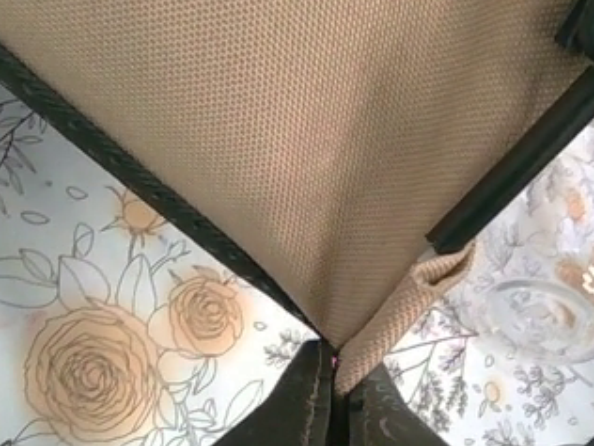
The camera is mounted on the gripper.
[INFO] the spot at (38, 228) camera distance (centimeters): 21
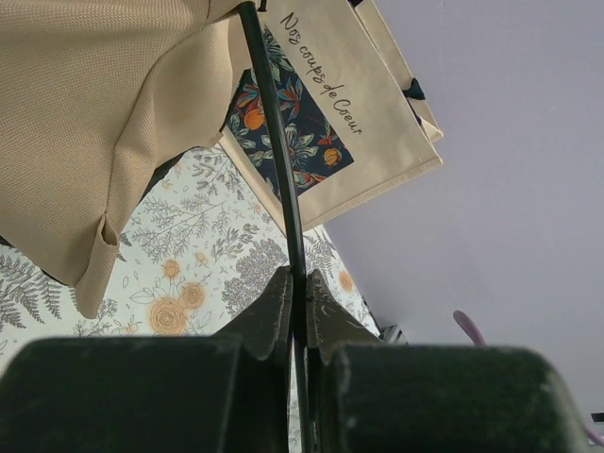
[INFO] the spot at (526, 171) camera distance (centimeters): 56
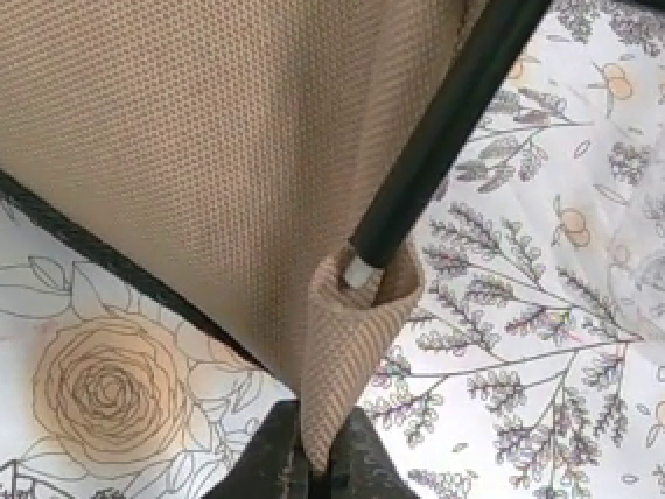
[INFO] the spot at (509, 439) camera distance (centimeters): 26
